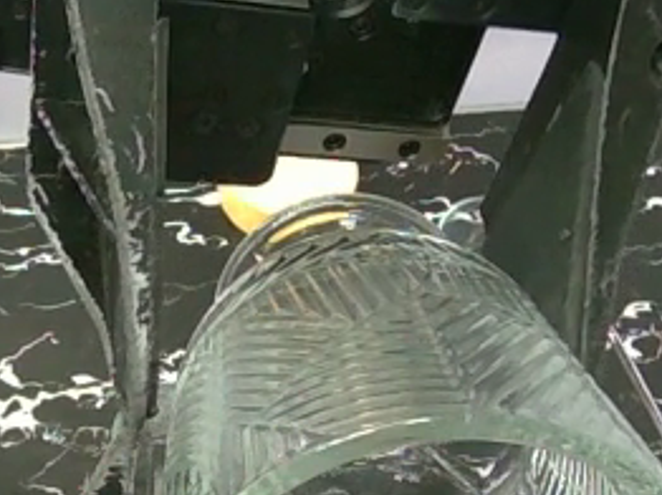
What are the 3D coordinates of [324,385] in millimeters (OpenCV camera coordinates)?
(-1, 16, 115)

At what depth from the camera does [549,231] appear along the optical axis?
0.22m

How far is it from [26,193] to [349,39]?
1.981 feet

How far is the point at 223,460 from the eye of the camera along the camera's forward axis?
4.35 inches

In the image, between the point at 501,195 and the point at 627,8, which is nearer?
the point at 627,8

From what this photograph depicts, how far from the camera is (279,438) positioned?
4.23 inches

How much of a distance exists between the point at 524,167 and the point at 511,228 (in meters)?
0.01

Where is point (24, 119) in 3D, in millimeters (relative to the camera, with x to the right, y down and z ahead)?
(-273, -114, 864)

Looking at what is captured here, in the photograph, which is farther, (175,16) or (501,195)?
(501,195)

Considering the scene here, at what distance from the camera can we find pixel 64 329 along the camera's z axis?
0.72 meters

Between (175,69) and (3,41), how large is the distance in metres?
0.11

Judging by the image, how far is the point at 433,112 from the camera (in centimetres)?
25.9

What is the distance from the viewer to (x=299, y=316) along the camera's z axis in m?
0.14

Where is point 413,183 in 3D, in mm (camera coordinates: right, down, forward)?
(66, -52, 847)

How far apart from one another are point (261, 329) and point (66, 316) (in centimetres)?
61.7

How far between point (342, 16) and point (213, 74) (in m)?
0.03

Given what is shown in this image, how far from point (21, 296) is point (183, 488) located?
0.65 metres

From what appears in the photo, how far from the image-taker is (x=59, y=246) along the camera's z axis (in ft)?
0.71

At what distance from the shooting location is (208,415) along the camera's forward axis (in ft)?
0.41

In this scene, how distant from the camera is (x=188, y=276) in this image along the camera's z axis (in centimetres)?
76.0
